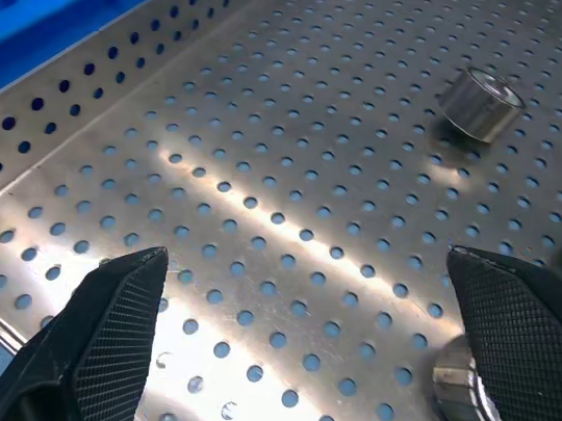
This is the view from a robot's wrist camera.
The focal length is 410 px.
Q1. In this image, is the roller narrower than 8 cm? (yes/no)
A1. yes

